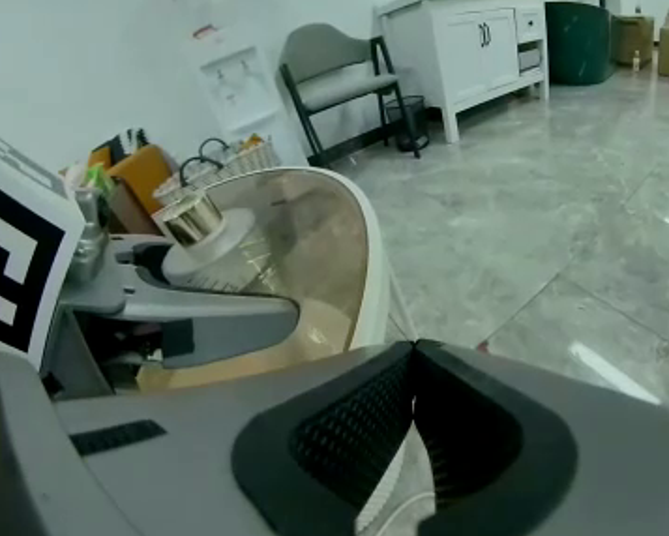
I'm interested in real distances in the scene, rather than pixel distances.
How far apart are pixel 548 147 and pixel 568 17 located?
1.256 meters

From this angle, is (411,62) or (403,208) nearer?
(403,208)

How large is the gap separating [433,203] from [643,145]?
1057mm

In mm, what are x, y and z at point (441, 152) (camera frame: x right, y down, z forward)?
(536, -587, 1297)

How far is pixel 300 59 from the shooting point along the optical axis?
1222 mm

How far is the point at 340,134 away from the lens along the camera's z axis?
160.0 centimetres

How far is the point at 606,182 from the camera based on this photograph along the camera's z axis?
682mm

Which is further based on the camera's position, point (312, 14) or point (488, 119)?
point (488, 119)

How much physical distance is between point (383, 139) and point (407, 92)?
0.355 metres

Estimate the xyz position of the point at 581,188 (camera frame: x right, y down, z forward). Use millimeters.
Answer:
(863, -246, 722)

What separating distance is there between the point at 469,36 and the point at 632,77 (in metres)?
1.932

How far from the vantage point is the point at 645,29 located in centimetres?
97.0

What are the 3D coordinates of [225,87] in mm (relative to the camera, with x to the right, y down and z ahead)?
(-497, -715, 1046)

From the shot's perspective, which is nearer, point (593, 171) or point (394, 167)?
point (593, 171)

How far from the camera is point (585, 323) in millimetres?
479

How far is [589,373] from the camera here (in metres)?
0.418

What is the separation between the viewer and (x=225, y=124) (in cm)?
112.7

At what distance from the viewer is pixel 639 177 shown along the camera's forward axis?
0.612 metres

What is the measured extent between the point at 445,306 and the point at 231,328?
63.3cm

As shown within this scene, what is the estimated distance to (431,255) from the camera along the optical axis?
830mm

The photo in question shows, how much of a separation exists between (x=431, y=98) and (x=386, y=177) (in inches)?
20.66
